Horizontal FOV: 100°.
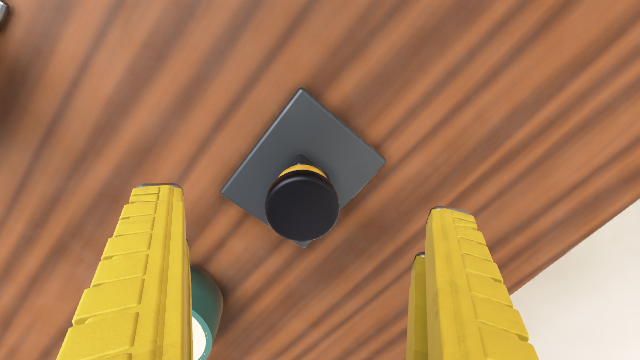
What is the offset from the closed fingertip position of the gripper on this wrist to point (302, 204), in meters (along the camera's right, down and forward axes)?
(-0.005, -0.010, 0.035)

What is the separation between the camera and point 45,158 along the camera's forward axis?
232 millimetres

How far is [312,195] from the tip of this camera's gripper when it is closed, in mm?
37

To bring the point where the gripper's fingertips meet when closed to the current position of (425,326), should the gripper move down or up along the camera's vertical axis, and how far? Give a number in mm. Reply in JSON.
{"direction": "down", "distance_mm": 32}

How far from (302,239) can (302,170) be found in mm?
49

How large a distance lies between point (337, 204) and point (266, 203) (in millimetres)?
48

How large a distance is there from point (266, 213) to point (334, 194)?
48mm

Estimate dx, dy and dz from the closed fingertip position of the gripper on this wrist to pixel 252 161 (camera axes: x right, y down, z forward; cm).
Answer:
(-5.2, -4.3, 8.7)

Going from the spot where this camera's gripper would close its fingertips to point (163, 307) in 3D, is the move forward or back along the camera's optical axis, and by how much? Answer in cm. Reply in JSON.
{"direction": "back", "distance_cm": 7.7}

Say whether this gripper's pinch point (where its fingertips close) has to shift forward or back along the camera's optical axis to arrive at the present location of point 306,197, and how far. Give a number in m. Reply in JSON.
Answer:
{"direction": "forward", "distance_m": 0.034}

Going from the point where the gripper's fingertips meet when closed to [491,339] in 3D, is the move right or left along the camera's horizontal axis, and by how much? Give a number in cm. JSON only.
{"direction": "right", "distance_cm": 5.0}

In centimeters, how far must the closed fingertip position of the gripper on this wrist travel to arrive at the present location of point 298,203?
3.7

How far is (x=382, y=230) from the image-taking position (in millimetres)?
278

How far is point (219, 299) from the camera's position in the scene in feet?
0.927

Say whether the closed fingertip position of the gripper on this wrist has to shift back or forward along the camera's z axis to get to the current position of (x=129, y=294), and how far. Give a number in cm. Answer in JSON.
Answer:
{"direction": "back", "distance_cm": 7.6}

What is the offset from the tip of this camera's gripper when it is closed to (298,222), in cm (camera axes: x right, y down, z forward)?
(-0.8, 0.2, 4.0)

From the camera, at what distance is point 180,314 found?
67 mm

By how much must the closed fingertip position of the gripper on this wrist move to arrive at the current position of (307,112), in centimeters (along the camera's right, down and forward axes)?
(-0.4, -8.2, 7.4)

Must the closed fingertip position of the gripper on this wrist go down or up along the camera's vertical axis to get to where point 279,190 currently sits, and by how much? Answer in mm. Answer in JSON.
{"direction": "up", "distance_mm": 20}

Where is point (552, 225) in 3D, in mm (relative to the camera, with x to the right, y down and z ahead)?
(249, 49, 288)
